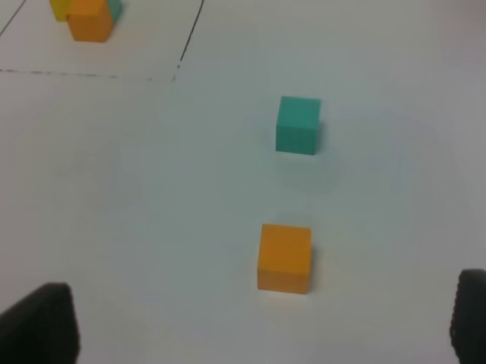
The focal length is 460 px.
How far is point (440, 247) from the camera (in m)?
0.402
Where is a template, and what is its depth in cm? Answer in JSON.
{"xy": [87, 15], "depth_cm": 55.6}
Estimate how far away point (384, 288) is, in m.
0.378
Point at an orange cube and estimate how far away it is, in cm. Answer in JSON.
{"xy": [285, 258], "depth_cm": 35.6}
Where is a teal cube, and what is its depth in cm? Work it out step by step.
Position in the image: (298, 125)
Edges: (295, 152), (300, 98)
Apparent size = sqrt((300 - 295)^2 + (152 - 98)^2) = 54 px
Physical size ≈ 5.4 cm
Distance = focal length * physical size / apparent size = 460 * 5.4 / 54 = 46.0 cm
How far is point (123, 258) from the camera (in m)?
0.394
